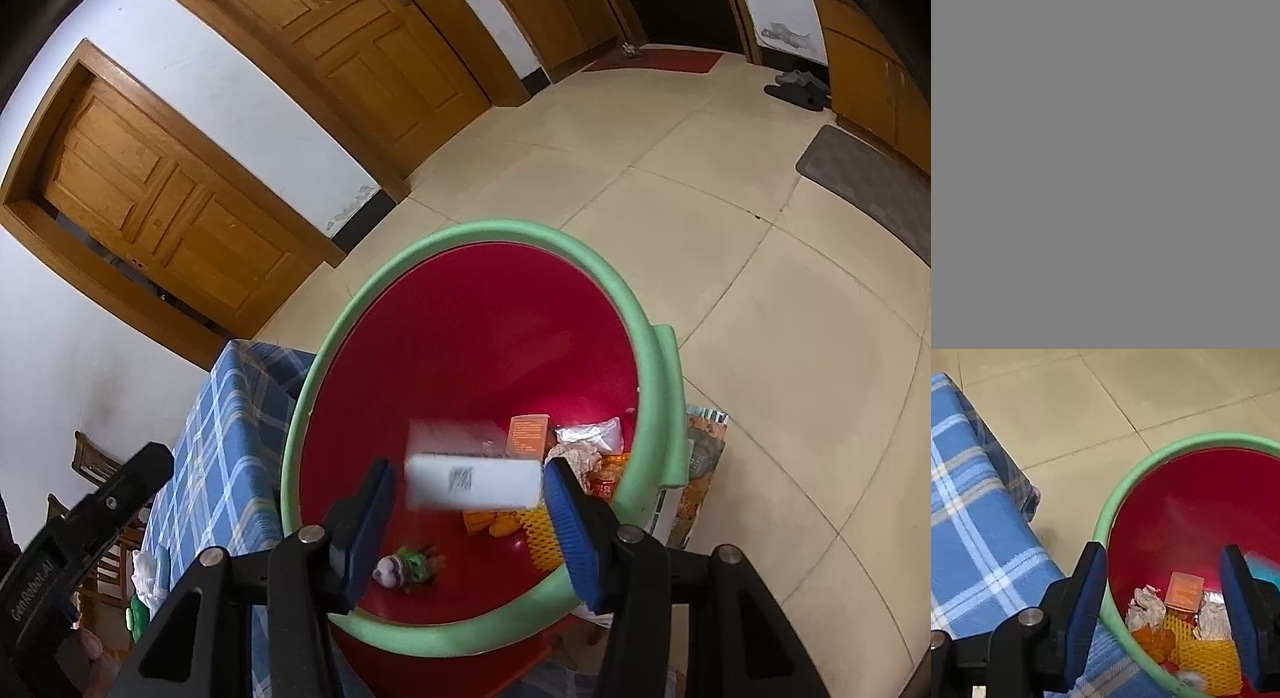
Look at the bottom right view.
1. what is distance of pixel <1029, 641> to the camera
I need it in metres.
About 0.077 metres from the camera.
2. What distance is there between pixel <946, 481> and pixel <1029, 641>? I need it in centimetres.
Somewhere around 20.0 centimetres.
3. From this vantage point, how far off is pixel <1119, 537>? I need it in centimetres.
That's 27.6 centimetres.
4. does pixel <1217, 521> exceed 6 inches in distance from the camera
yes
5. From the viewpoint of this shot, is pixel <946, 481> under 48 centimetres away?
yes
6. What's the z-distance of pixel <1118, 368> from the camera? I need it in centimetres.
122.8 centimetres, roughly.
